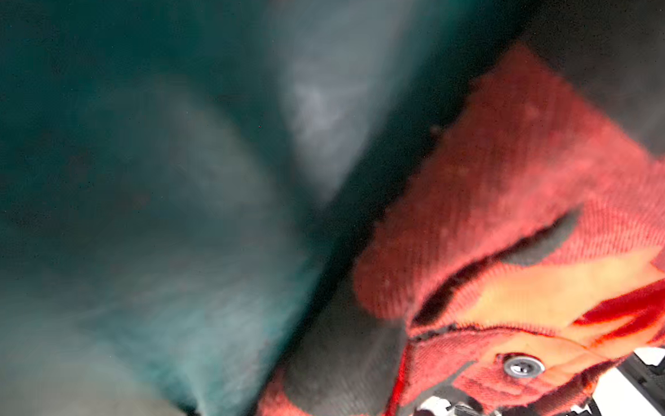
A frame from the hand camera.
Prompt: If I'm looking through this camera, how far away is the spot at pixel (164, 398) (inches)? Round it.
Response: 3 inches.

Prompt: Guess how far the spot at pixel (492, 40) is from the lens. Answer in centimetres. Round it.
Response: Roughly 5 centimetres.

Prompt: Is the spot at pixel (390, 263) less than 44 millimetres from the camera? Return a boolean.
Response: False

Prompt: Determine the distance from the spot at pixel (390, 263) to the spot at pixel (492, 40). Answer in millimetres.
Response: 32 millimetres

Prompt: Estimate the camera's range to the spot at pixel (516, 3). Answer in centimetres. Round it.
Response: It's 5 centimetres away.

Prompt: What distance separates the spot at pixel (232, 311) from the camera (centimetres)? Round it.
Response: 6 centimetres or so.

